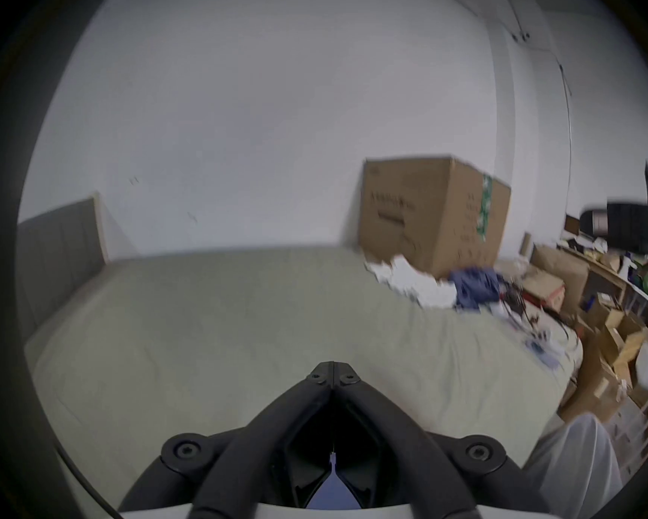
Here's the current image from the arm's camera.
the point at (x=397, y=97) range from camera = 1022 millimetres.
depth diff the point at (x=513, y=239) - the point at (x=399, y=258) = 867 millimetres.
camera-nearest of the point at (x=341, y=239) and the point at (x=340, y=338) = The point at (x=340, y=338).
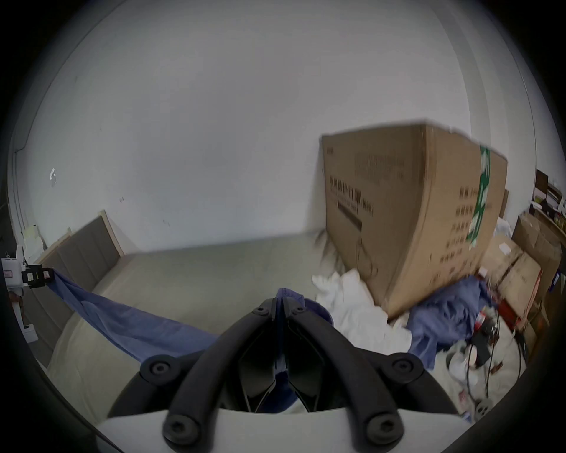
the point at (x=292, y=130) range from camera = 685 millimetres.
depth diff the point at (x=166, y=269) - the point at (x=381, y=131) = 449 millimetres.
camera-nearest of the point at (x=400, y=336) and the point at (x=270, y=108) = The point at (x=400, y=336).
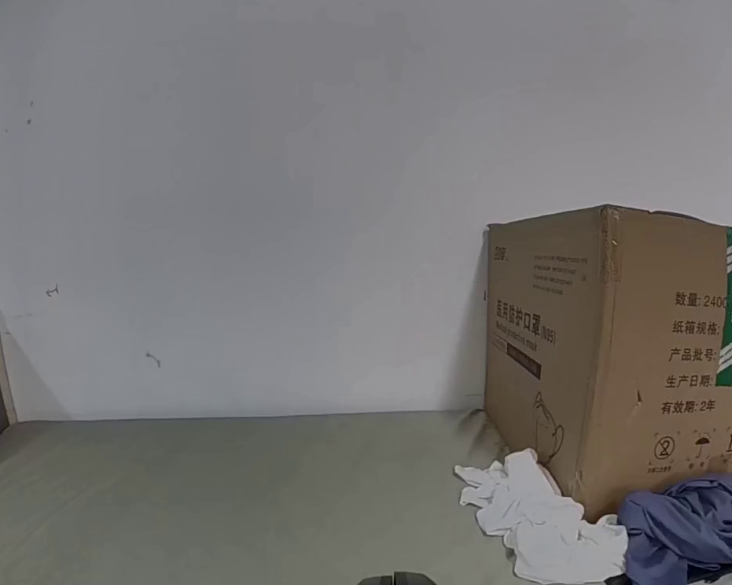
the point at (x=594, y=251) range from camera = 572 millimetres.
depth diff the point at (x=172, y=270) - the point at (x=680, y=226) = 632 millimetres.
camera-nearest of the point at (x=586, y=233) and the point at (x=209, y=495) = The point at (x=586, y=233).
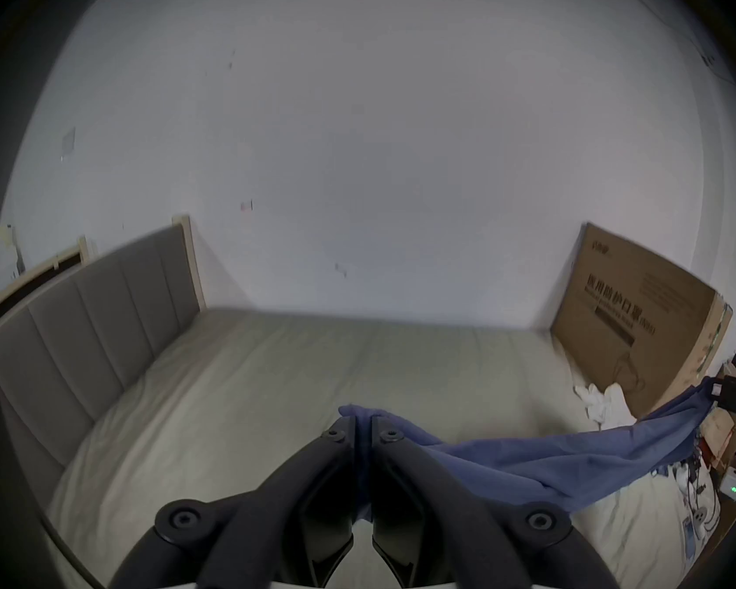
the point at (x=253, y=163) range from camera = 702 millimetres.
depth diff the point at (x=455, y=406) - the point at (x=383, y=424) = 447 millimetres.
camera-nearest of the point at (x=249, y=351) and the point at (x=383, y=229) = The point at (x=249, y=351).
